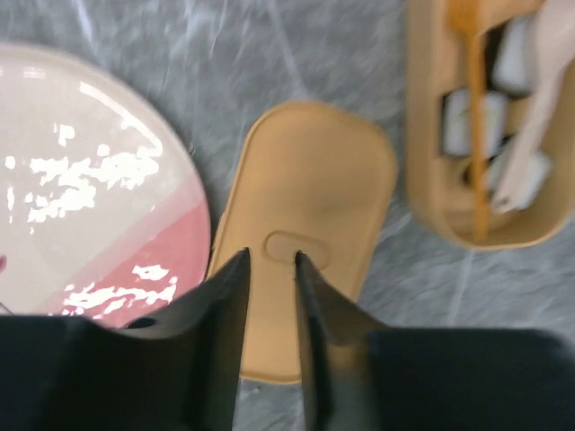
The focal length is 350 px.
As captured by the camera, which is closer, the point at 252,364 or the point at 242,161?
the point at 242,161

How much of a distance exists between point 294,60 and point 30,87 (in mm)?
153

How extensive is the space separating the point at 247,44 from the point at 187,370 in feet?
0.671

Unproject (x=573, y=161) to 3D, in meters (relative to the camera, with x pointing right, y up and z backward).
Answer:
(0.181, 0.036, -0.218)

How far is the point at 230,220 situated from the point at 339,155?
8.2 centimetres

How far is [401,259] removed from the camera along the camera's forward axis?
256 mm

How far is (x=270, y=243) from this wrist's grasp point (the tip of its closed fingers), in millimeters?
82

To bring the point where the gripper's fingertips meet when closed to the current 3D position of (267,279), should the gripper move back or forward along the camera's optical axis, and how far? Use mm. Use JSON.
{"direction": "forward", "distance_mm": 86}

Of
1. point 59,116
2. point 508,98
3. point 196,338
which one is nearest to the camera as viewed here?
point 196,338

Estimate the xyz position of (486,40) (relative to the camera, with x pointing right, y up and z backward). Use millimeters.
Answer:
(127, 112, -221)

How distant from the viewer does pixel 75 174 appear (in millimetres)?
206

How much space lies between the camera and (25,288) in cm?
21.2

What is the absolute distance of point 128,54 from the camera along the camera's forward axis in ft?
0.678

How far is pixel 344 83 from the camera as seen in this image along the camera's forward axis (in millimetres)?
229

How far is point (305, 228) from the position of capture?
23.4 centimetres

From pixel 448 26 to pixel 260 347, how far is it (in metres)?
0.248

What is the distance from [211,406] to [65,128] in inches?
7.42

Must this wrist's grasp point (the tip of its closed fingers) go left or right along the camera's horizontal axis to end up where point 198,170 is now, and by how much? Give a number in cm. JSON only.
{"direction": "left", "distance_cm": 5.0}

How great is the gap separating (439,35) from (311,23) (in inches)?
3.04

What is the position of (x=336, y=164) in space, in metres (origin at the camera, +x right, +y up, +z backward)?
(0.033, 0.035, -0.229)

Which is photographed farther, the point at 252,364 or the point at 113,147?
the point at 252,364

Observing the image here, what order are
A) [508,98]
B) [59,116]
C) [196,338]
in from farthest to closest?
[508,98] > [59,116] > [196,338]

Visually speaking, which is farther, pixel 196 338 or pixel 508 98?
pixel 508 98

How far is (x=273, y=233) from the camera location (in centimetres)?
23.1

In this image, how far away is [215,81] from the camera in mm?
217

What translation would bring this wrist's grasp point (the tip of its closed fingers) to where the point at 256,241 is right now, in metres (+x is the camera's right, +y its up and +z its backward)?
(-0.013, 0.002, -0.080)

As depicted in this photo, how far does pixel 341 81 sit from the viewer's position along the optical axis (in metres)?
0.229
